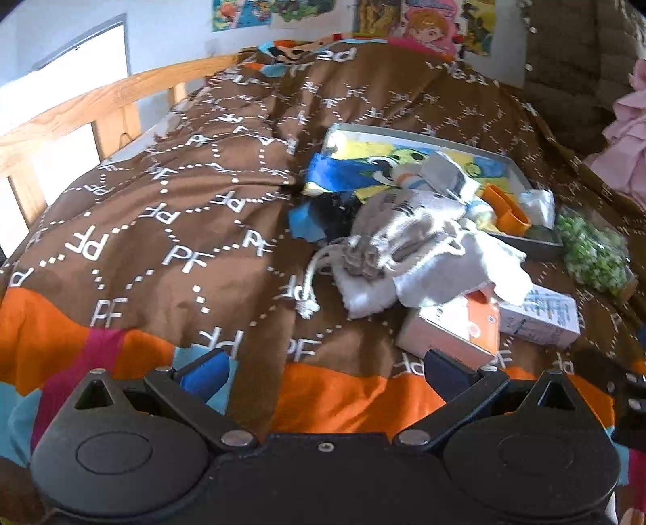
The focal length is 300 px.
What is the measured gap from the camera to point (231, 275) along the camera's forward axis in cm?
23.9

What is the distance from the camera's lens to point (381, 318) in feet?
0.826

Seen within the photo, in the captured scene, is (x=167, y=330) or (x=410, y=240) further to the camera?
(x=410, y=240)

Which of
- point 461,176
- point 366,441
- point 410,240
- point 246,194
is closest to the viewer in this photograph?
point 366,441

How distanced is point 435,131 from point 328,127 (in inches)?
8.61

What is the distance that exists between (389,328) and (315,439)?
0.192m

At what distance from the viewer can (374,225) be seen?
25.9 cm

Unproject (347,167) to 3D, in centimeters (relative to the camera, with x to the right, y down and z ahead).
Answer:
(3.2, -17.8, 45.9)

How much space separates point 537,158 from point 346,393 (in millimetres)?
635

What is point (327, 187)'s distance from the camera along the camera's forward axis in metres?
0.399

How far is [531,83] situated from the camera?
2.004ft

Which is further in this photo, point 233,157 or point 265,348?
point 233,157

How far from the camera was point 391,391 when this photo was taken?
209 millimetres

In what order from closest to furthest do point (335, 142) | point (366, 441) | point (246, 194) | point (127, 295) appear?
point (366, 441) → point (127, 295) → point (246, 194) → point (335, 142)

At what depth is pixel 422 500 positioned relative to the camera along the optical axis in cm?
4.2

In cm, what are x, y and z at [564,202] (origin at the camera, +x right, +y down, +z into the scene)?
(45.6, -14.8, 43.5)

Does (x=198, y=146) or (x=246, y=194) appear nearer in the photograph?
(x=246, y=194)

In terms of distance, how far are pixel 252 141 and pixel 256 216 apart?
0.134 metres

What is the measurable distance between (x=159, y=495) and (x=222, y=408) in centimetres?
13.9

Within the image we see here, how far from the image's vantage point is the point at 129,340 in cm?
16.6

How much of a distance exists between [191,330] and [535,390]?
0.202m

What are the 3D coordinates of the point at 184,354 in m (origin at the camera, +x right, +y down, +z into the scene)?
(-0.097, 0.051, 0.184)

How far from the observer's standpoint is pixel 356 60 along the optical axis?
0.578 metres
